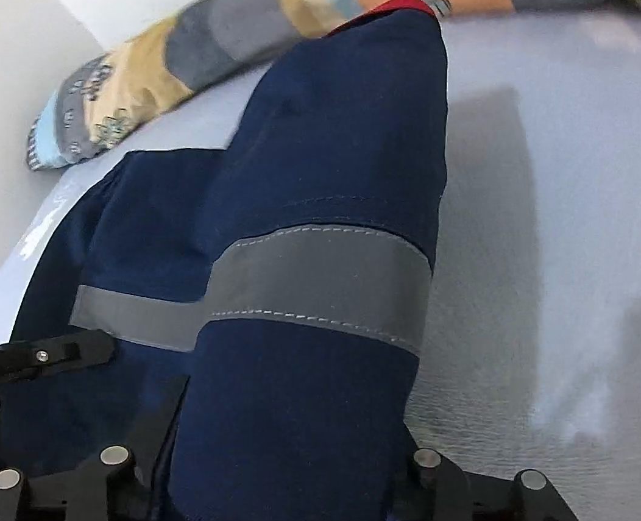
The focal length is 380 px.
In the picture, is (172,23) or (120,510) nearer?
(120,510)

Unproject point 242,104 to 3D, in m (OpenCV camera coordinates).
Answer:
(-0.091, -0.196, 0.432)

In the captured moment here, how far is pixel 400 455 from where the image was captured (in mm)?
76

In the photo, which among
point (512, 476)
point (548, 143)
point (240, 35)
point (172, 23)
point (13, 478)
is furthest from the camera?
point (172, 23)

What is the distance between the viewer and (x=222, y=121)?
430mm

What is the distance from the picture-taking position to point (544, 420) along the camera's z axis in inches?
4.57

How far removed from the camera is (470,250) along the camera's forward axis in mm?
178

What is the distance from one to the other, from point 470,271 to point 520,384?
0.197 feet

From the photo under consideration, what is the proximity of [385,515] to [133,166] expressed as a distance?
246 mm

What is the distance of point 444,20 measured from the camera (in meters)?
0.347

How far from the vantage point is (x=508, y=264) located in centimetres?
16.4

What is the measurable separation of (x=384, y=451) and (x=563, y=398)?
0.095 metres

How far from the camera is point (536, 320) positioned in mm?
142

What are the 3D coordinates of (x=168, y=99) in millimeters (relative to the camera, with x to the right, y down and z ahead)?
(-248, -279, 557)

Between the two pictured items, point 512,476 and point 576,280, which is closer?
point 512,476

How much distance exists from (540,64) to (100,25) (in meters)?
1.308

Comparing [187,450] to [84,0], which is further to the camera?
[84,0]

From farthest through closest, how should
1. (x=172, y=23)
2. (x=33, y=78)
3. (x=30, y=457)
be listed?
1. (x=33, y=78)
2. (x=172, y=23)
3. (x=30, y=457)

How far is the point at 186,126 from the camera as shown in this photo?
1.589 ft

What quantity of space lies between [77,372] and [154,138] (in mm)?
476

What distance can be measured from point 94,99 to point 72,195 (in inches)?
7.95

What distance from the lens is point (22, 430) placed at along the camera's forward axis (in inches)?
5.35

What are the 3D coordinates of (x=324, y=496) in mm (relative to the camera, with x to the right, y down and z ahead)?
(2, 47, 65)
